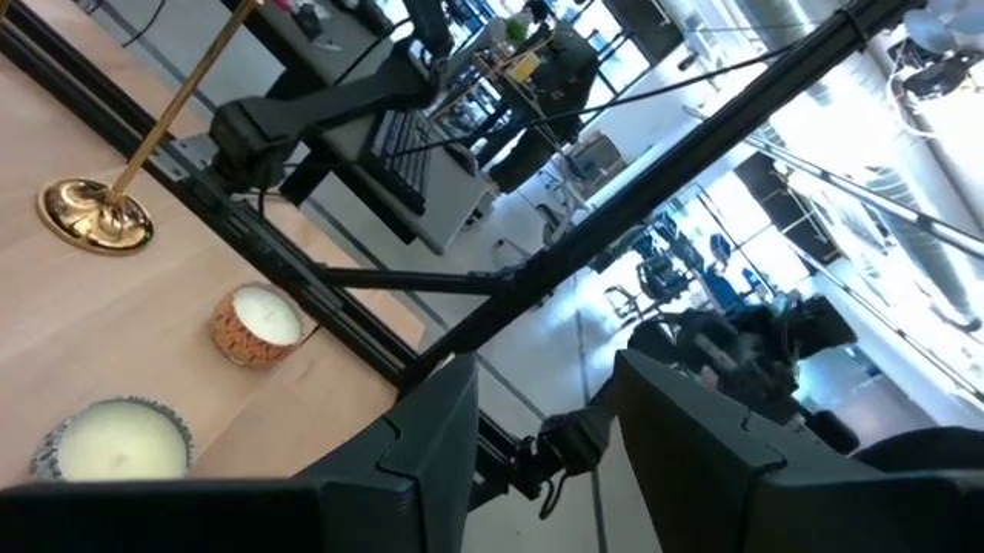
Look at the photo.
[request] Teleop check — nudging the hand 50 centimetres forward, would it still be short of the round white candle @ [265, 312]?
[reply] no
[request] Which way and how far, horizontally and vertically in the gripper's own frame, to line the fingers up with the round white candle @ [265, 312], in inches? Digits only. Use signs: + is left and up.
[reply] (7.2, -3.7)
